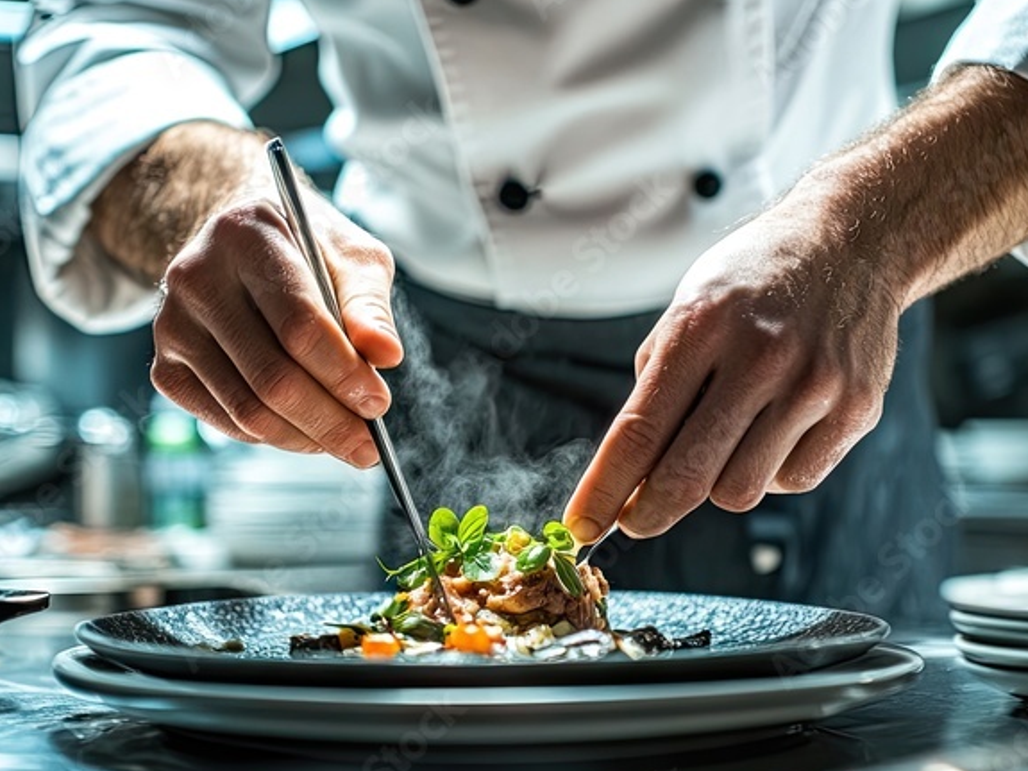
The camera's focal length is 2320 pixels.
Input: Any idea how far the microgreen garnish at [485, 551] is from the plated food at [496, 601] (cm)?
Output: Roughly 2.9 centimeters
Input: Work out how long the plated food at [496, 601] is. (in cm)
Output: Roughly 15.2 centimeters
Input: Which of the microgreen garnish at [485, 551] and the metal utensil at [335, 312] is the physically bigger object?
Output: The metal utensil
